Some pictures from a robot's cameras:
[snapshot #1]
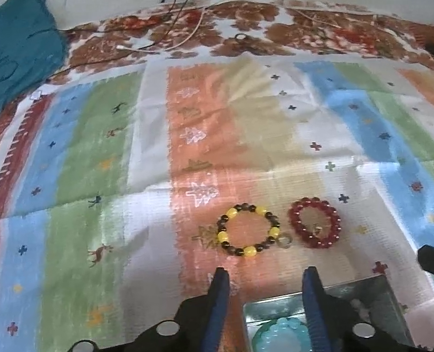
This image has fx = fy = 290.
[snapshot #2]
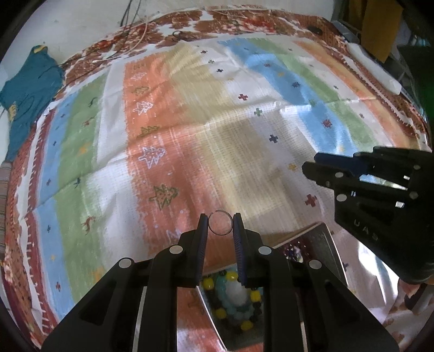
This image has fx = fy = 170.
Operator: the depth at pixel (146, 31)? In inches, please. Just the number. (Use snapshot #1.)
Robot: 31.9
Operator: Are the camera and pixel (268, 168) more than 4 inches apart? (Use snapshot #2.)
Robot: Yes
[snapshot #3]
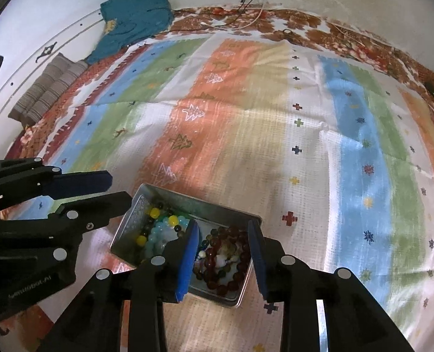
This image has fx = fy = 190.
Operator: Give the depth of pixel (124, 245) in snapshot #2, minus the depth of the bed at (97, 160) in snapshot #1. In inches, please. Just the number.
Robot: -10.1
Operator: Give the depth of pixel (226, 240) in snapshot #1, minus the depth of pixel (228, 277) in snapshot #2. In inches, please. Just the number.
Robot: 6.5
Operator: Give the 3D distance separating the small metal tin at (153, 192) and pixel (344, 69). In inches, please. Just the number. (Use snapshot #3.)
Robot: 24.5
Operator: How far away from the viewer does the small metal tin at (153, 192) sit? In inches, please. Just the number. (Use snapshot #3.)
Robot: 8.5
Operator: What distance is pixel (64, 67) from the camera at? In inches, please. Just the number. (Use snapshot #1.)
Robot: 28.7
